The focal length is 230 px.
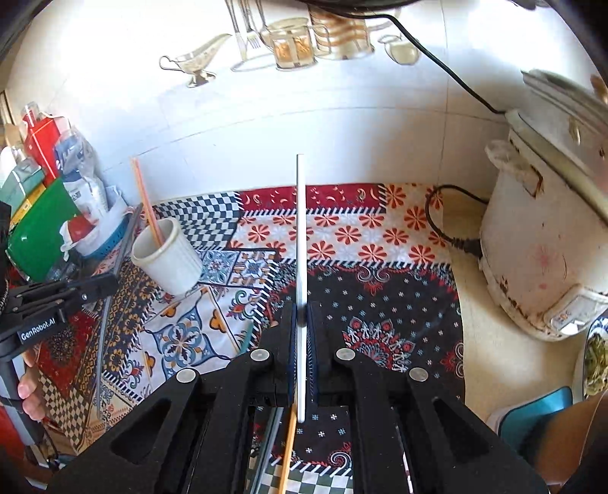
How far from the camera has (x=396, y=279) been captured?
0.282 metres

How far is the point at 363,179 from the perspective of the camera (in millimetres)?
351

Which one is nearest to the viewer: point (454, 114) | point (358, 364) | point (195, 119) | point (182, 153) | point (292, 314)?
point (358, 364)

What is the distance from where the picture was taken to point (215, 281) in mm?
342

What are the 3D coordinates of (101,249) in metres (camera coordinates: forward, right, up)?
(0.407, -0.458, 0.005)

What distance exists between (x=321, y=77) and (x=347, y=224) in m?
0.226

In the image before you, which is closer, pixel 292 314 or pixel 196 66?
pixel 292 314

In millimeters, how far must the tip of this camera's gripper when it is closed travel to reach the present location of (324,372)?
60

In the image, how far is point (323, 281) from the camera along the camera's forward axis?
306mm

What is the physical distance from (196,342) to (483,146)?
0.502 m

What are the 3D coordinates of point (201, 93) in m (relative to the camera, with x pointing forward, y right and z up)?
(0.279, -0.146, 0.241)

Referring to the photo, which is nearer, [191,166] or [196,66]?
[196,66]

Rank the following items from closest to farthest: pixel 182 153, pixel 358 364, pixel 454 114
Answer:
pixel 358 364, pixel 454 114, pixel 182 153

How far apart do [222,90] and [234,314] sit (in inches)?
12.69

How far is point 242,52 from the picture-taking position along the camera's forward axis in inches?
8.82

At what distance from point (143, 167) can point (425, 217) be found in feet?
1.831

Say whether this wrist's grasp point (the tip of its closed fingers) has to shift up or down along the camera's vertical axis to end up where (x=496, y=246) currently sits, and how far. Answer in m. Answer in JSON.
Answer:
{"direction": "up", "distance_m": 0.043}

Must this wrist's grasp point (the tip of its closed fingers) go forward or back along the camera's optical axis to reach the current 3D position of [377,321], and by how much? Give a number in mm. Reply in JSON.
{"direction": "forward", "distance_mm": 125}

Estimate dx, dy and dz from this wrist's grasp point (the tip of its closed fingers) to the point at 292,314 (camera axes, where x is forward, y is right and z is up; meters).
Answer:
(-0.023, -0.003, 0.007)

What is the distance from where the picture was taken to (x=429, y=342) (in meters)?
0.221

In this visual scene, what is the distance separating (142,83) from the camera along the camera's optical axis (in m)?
0.258

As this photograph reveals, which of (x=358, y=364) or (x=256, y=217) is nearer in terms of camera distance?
(x=358, y=364)

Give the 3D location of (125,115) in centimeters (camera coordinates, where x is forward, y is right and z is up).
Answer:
(30.8, -33.5, 26.6)

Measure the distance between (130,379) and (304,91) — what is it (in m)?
0.484

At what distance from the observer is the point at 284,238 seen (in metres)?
0.372

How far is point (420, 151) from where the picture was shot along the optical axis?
0.943 ft

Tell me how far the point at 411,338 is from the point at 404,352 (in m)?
0.019
